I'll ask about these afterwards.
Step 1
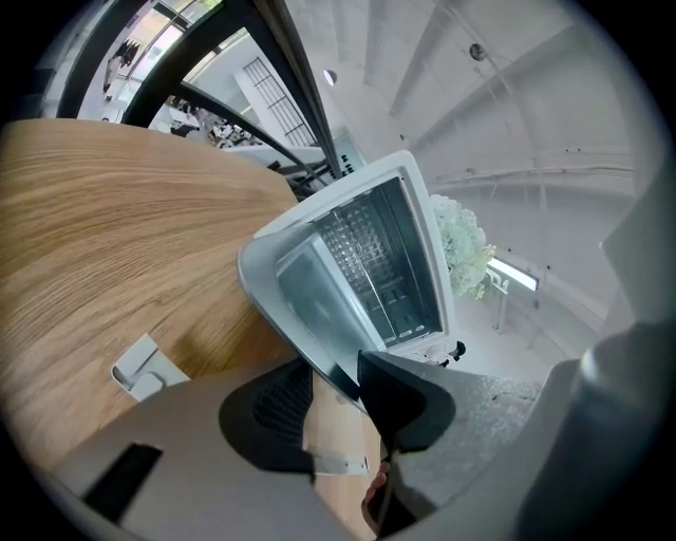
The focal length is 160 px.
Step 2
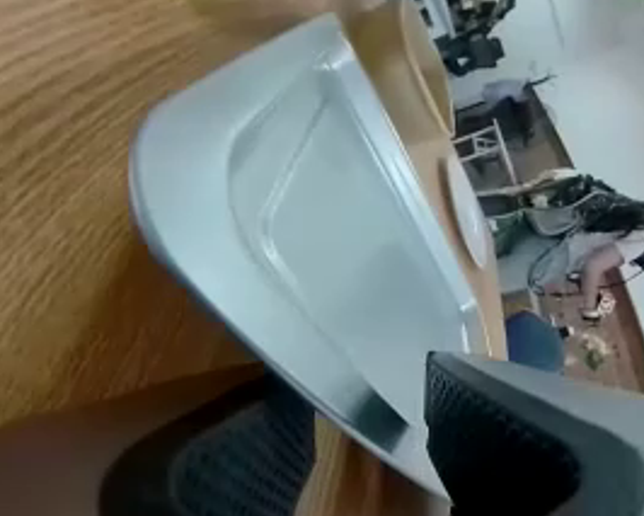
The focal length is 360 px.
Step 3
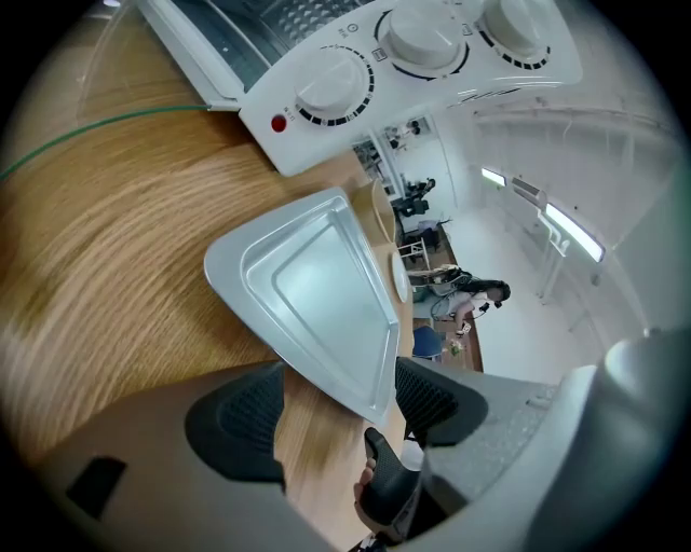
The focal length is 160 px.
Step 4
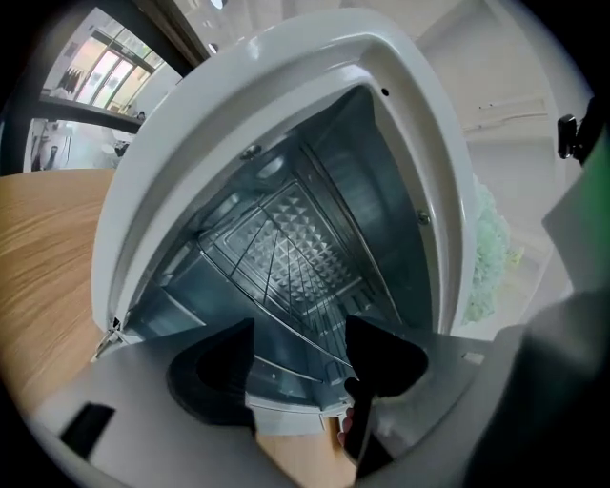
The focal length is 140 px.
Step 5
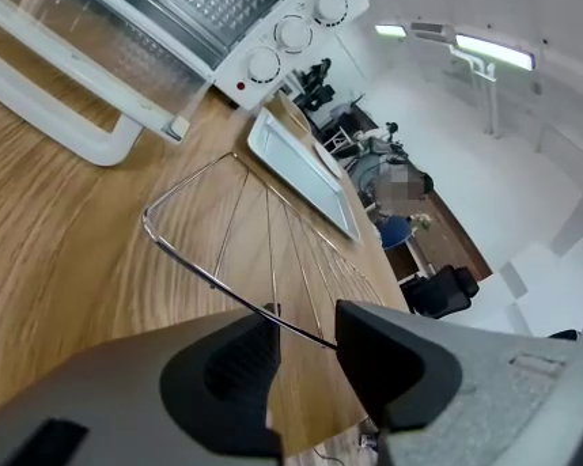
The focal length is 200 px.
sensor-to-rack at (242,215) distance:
20.5 centimetres.
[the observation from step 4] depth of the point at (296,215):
28.5 centimetres.
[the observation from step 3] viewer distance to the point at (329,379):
12.1 centimetres.
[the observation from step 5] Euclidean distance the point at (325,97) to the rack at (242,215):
518.3 centimetres.
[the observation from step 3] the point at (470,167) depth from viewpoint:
323.3 centimetres.
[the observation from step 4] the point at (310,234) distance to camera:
30.3 centimetres.
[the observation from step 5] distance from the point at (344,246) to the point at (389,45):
583.5 centimetres.
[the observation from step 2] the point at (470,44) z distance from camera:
385.2 centimetres.
